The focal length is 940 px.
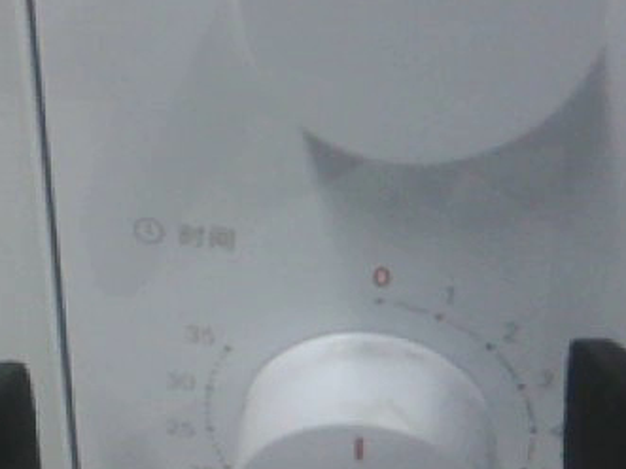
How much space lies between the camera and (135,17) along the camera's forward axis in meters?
0.109

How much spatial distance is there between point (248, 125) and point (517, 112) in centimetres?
3.5

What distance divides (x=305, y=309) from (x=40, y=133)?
0.042m

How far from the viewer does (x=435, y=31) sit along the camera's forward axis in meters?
0.090

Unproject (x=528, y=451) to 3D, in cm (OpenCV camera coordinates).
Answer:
(3.1, 3.1, 14.0)

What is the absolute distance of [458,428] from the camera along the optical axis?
125mm

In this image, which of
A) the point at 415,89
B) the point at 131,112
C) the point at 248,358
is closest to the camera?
the point at 415,89

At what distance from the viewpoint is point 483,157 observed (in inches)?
4.49

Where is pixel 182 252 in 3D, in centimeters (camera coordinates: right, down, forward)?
(-1.7, 0.2, 12.7)

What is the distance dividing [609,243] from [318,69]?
0.047 meters

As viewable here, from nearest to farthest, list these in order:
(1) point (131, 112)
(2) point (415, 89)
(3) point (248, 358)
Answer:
(2) point (415, 89) → (1) point (131, 112) → (3) point (248, 358)

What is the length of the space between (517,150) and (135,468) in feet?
0.263

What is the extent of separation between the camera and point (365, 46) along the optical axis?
0.092 metres

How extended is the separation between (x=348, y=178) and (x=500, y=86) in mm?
29

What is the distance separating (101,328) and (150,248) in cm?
1.7

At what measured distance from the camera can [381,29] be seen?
9.1 cm

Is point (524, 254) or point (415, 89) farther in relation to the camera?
point (524, 254)

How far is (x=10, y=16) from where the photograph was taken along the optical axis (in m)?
0.110

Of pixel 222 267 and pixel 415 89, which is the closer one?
pixel 415 89

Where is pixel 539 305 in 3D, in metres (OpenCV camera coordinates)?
(0.029, 0.009, 0.125)

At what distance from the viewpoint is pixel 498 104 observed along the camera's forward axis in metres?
0.094

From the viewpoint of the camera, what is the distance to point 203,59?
11.1 cm
